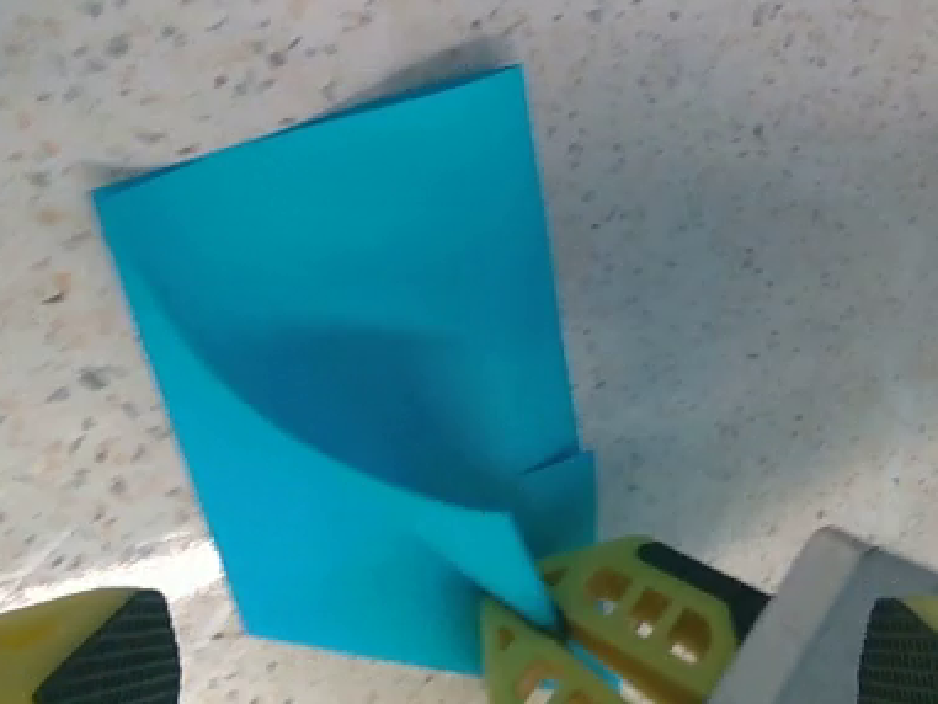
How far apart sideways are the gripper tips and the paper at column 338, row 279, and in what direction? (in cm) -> 3.7 cm left, roughly.
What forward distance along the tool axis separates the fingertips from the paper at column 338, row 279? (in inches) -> 4.3 in more.
